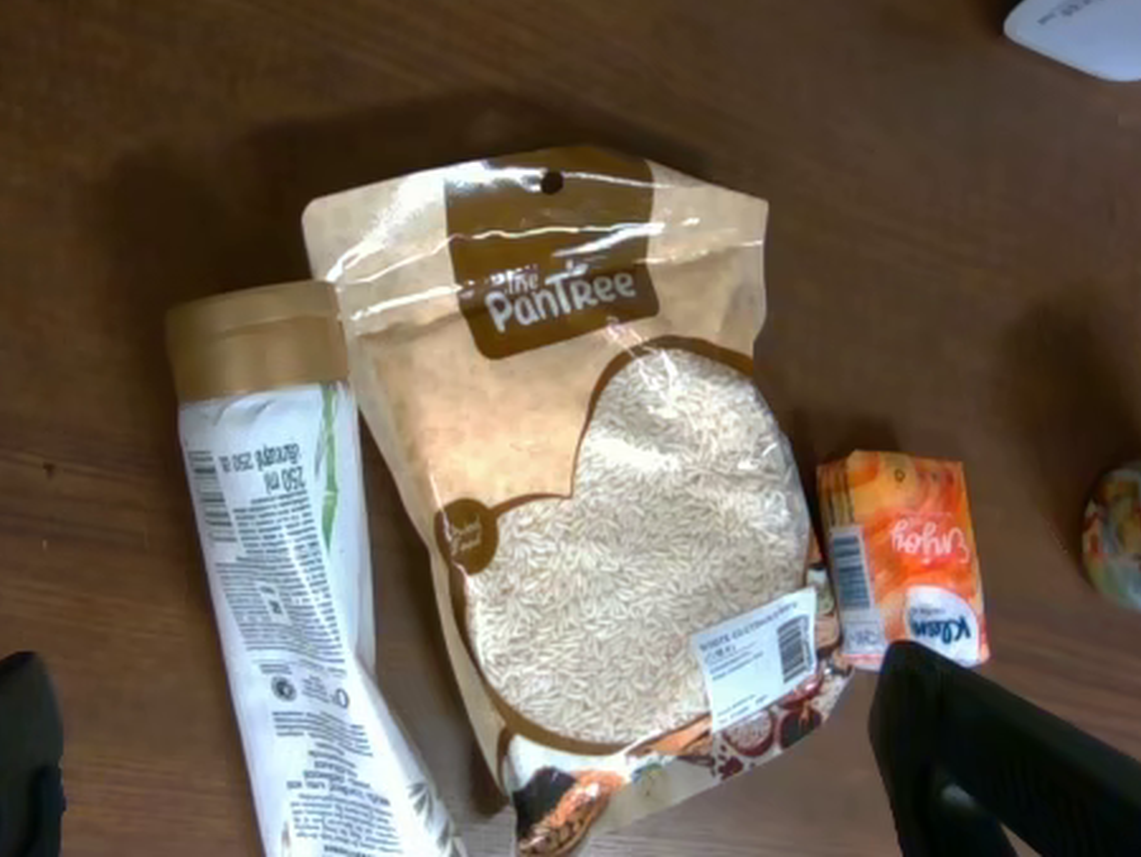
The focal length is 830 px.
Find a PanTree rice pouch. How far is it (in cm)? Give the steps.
Position in the image: (546, 275)
Opposite edges: (510, 157), (728, 776)
Apparent span = √((728 − 510)² + (776 − 157)²) = 656 px
Real span ≈ 22.4 cm
Distance from the camera = focal length × real span / apparent span = 830 × 22.4 / 656 = 28.3 cm
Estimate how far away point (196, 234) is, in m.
0.252
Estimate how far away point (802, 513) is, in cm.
29.4
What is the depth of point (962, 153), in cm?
34.6
